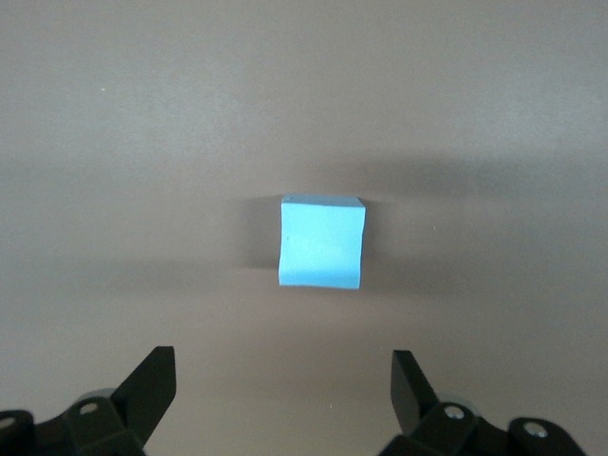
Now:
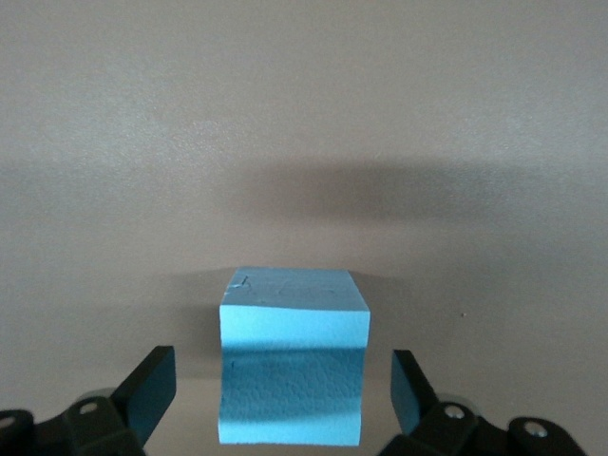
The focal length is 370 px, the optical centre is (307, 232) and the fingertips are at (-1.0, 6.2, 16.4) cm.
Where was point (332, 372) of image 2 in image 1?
[343, 242]
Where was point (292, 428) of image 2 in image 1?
[319, 276]
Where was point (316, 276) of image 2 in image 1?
[336, 198]
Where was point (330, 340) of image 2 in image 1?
[342, 225]
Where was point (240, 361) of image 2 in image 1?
[292, 236]
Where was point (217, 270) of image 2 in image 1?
[273, 196]
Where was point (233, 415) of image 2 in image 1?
[287, 266]
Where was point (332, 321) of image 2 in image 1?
[343, 214]
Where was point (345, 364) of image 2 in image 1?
[350, 238]
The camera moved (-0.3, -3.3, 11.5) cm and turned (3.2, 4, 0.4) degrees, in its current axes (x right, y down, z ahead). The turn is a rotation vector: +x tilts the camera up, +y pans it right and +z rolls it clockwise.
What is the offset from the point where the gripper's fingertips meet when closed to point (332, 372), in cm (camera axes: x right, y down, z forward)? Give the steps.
Match in image 1: (343, 242)
Lens distortion: small
Corrected for the turn = (343, 242) rotated by (-3.2, -4, -0.4) degrees = (317, 262)
Disparity in y = 262 - 372 = -110 px
Pixels from centre = 262 - 232 = 30 px
Depth = (focal length * move down - pixels from centre * move ahead) / disparity = (370 * (-3.3) - 30 * 11.5) / (-110) = (-1221 - 345) / (-110) = -1566 / (-110) = 14.2 cm
Right of the camera = (x - centre x) * depth / focal length = (332 - 307) * 14.2 / 370 = 1.0 cm
Down from the camera = (y - centre y) * depth / focal length = (372 - 232) * 14.2 / 370 = 5.4 cm
Offset = (right, down, depth) - fingertips = (1.0, 5.4, 14.2) - (-1.0, 6.2, 16.4) = (2.0, -0.8, -2.2) cm
Would the fingertips close on that exact spot? maybe
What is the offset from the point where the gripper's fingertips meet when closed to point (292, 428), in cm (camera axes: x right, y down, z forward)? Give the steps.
Match in image 1: (319, 276)
Lens distortion: small
Corrected for the turn = (319, 276) rotated by (-3.2, -4, -0.4) degrees = (294, 297)
Disparity in y = 297 - 428 = -131 px
Pixels from centre = 297 - 232 = 65 px
Depth = (focal length * move down - pixels from centre * move ahead) / disparity = (370 * (-3.3) - 65 * 11.5) / (-131) = (-1221 - 747.5) / (-131) = -1968.5 / (-131) = 15.0 cm
Right of the camera ~ -0.6 cm
Down from the camera ~ 8.1 cm
Offset = (right, down, depth) - fingertips = (-0.6, 8.1, 15.0) - (-1.0, 6.2, 16.4) = (0.4, 1.9, -1.4) cm
Would the fingertips close on that exact spot? maybe
